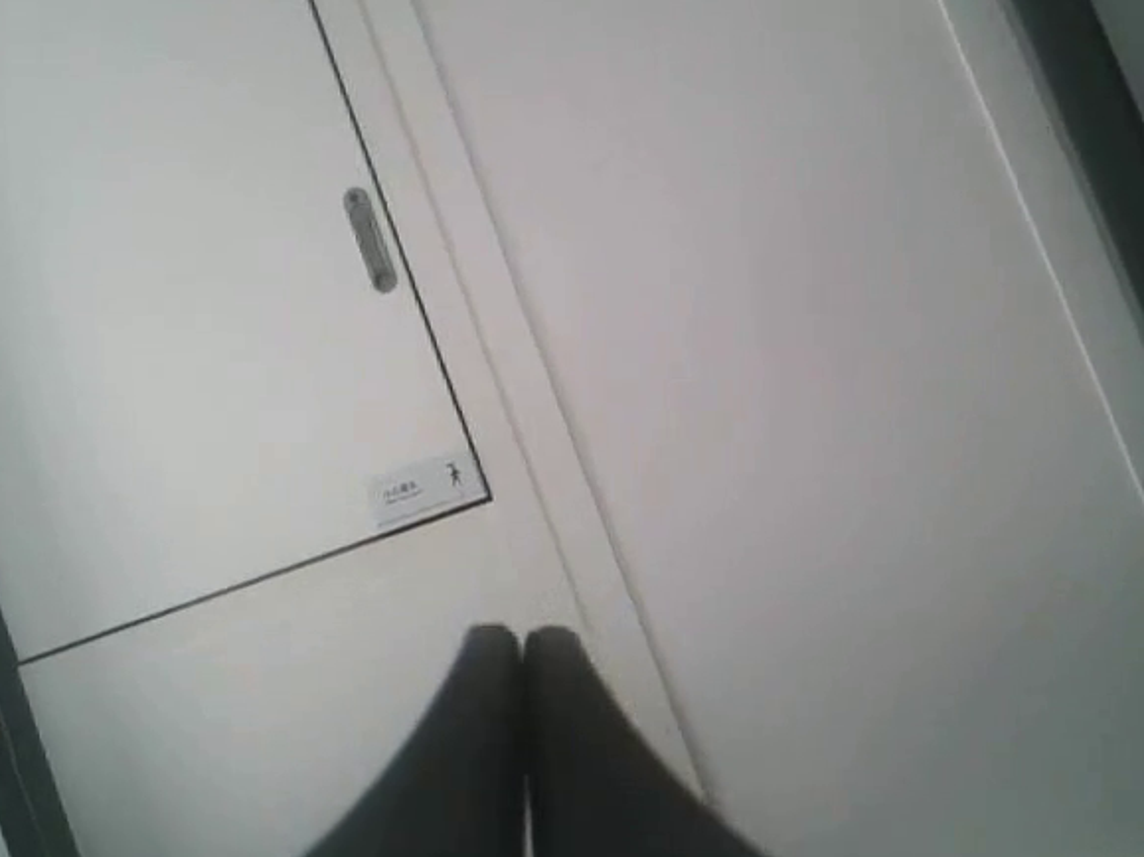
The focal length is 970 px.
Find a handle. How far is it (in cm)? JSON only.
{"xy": [360, 208], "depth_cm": 113.3}
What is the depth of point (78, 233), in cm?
124.3
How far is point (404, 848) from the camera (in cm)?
7.1
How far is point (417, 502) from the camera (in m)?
1.153
